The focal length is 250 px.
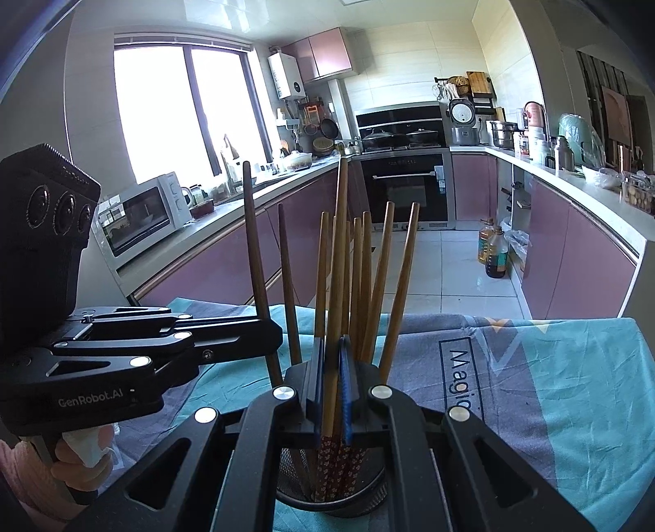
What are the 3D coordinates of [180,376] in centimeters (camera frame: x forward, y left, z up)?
(7.9, 5.6, -3.5)

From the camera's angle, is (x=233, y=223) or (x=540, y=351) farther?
(x=233, y=223)

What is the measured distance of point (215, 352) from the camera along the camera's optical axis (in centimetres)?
9.6

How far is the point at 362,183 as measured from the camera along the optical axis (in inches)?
86.81

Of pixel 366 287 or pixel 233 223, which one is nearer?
pixel 366 287

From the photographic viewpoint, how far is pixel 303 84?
203.5cm

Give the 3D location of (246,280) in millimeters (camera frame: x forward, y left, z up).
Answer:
(1004, 341, 13)

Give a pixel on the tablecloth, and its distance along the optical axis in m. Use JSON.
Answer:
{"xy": [532, 368], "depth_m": 0.197}

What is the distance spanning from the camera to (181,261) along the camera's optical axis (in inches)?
28.10

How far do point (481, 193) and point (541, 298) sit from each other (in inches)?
53.04

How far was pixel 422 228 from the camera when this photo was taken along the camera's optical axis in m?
2.237

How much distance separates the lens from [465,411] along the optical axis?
0.213ft

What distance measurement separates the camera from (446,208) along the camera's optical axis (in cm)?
204.2

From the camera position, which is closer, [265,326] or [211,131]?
[265,326]

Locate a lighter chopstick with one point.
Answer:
[339,254]

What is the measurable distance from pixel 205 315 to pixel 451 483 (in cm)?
49.3

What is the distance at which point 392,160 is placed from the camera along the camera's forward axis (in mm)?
1994

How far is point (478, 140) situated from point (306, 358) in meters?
2.348

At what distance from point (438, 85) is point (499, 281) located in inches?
79.10
